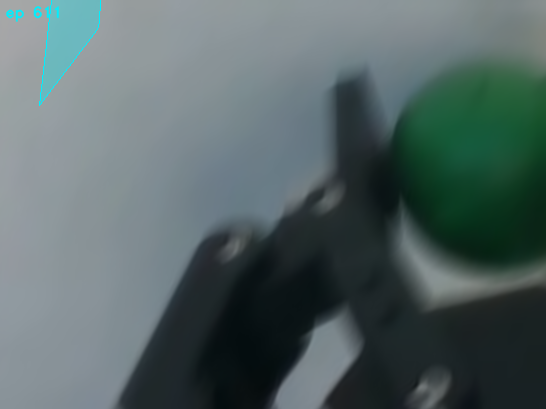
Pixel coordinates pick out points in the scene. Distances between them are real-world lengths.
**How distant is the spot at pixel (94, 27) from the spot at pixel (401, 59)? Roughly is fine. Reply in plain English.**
roughly 8 centimetres

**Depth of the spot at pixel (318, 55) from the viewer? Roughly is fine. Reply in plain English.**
About 30 centimetres from the camera.

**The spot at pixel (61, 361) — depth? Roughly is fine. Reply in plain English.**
It's roughly 38 centimetres from the lens.

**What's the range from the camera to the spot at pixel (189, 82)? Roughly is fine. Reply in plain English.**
Its depth is about 31 centimetres.

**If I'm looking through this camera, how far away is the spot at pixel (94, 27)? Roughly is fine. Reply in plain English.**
Depth: 31 centimetres.

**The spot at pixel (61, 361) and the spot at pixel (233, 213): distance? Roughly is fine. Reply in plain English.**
It's about 8 centimetres.

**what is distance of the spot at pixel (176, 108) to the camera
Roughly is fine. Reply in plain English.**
Roughly 32 centimetres from the viewpoint.

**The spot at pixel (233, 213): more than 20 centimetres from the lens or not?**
Yep

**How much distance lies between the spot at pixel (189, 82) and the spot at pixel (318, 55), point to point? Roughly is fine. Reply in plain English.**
~3 centimetres

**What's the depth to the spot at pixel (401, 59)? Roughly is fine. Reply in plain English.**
Roughly 30 centimetres.

